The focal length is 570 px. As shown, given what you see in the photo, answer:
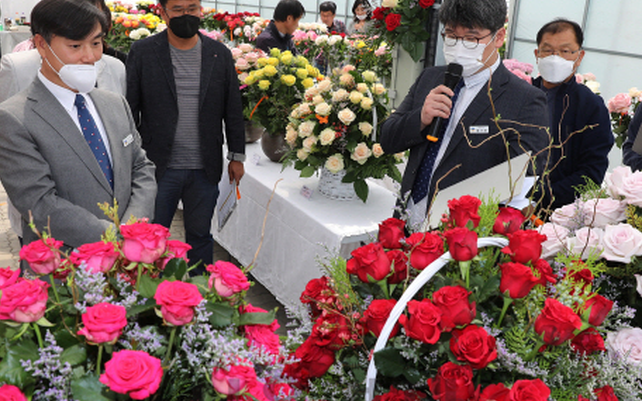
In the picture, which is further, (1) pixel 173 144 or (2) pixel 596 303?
(1) pixel 173 144

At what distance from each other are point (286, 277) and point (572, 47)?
5.50ft

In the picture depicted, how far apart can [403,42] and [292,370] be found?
3475 millimetres

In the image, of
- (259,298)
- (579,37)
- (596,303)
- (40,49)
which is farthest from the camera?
(259,298)

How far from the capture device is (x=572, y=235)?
1376mm

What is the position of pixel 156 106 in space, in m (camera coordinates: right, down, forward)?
(-0.74, -0.43, 2.55)

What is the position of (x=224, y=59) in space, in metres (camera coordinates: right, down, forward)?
(-0.46, -0.67, 2.66)

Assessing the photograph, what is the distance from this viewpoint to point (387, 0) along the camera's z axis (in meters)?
4.04

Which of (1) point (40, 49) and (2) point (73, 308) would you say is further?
(1) point (40, 49)

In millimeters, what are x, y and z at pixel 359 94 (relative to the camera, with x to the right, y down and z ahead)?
(174, -475, 2538)

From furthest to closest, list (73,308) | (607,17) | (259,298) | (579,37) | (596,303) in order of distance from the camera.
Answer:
1. (607,17)
2. (259,298)
3. (579,37)
4. (596,303)
5. (73,308)

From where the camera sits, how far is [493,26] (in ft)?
5.63

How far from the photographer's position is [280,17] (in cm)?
484

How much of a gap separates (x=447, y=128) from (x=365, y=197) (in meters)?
0.89

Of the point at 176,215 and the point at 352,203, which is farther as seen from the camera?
the point at 176,215

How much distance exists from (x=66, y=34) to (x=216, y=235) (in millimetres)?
2187

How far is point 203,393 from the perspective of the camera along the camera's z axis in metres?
0.77

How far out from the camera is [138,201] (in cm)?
181

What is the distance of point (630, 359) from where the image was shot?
1.11 meters

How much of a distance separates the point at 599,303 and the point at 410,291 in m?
0.34

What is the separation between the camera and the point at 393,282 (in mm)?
1069

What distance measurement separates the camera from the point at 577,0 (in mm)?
6007

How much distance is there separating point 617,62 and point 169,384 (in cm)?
619
